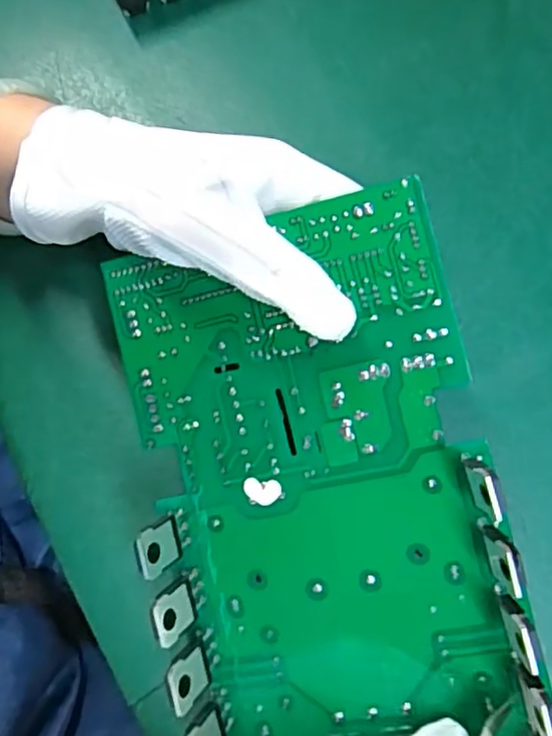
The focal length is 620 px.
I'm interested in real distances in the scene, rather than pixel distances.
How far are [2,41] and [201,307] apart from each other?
0.802 ft

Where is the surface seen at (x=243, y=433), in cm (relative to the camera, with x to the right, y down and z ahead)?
(-1.2, 2.3, 24.0)

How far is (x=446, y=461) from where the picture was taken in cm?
22.4

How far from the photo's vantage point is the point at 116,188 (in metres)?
0.216

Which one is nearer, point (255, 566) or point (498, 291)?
point (255, 566)

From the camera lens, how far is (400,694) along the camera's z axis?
0.240 meters

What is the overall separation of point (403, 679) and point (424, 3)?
0.347 metres

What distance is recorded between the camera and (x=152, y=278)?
9.40 inches

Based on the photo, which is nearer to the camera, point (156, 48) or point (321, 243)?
point (321, 243)

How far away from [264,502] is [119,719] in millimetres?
210

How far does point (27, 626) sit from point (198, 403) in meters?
0.201

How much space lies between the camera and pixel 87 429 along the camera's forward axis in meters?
0.302

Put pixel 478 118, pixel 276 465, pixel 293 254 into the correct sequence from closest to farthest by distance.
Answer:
pixel 293 254 < pixel 276 465 < pixel 478 118

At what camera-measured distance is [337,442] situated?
0.761ft

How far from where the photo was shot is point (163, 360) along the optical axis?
24.3 centimetres

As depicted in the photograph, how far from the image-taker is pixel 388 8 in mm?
341

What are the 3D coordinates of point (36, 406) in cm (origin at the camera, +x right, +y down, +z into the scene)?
(-11.5, 1.6, 30.8)

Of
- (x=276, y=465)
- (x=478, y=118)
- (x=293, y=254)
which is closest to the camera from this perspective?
(x=293, y=254)

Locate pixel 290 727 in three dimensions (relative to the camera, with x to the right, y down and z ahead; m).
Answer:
(0.006, 0.130, 0.251)

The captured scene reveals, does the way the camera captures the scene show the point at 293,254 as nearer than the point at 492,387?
Yes

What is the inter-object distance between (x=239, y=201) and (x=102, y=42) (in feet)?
0.670

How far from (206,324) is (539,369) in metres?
0.163

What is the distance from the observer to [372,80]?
329 mm
